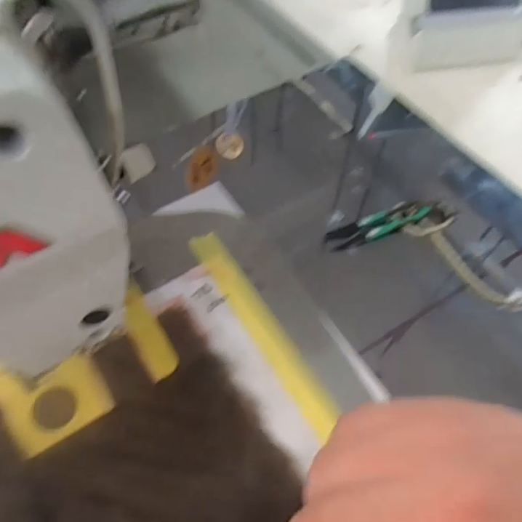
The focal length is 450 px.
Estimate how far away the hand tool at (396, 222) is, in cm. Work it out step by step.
Opposite edges: (323, 238), (456, 215)
Actual size parallel to the image plane ≈ 12.9 cm
Size in pixels = √((456 - 323)² + (238 - 215)²) = 135 px
Depth = focal length × actual size / size in pixels = 450 × 12.9 / 135 = 43.0 cm
